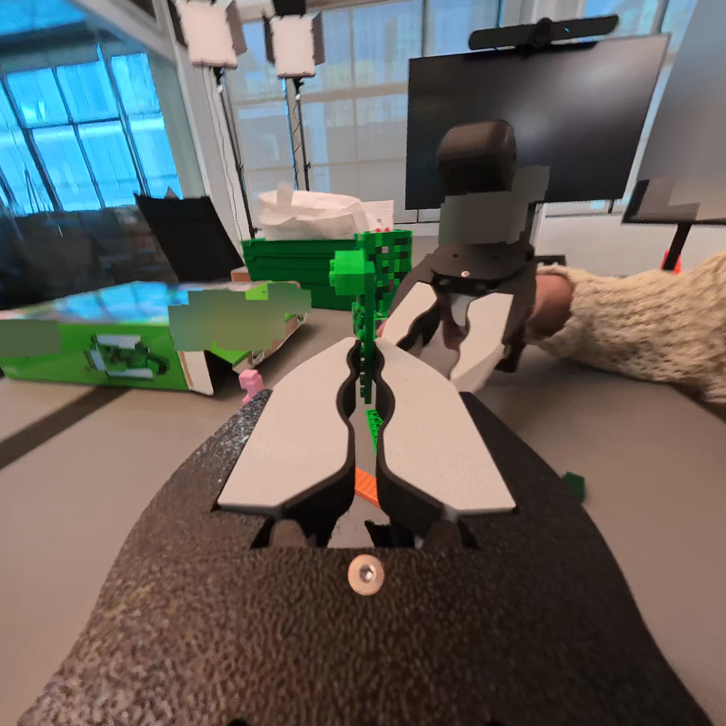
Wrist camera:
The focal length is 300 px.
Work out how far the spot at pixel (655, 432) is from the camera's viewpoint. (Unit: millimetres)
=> about 240mm
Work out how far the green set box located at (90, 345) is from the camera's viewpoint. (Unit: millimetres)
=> about 325mm
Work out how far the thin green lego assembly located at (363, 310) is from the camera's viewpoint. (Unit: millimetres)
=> about 115mm
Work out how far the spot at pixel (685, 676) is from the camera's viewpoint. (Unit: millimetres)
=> about 116mm
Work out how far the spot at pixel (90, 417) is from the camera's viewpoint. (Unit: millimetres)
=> about 295mm
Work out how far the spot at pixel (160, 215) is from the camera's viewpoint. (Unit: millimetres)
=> about 1142mm
